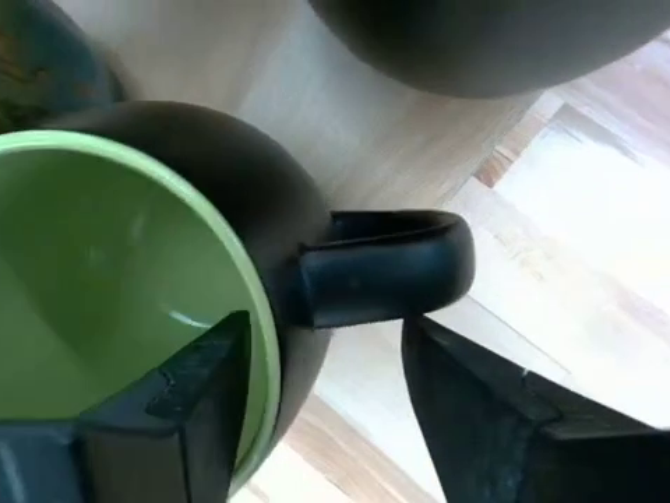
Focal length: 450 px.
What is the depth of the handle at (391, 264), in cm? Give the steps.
Real size ≈ 3.2 cm
Edges: (301, 273), (472, 256)
Size in the image = √((472 - 301)² + (273 - 256)²) = 172 px
Depth = focal length × real size / size in the image = 450 × 3.2 / 172 = 8.4 cm
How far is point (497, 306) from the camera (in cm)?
18.8
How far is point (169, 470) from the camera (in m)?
0.054
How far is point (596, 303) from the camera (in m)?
0.176
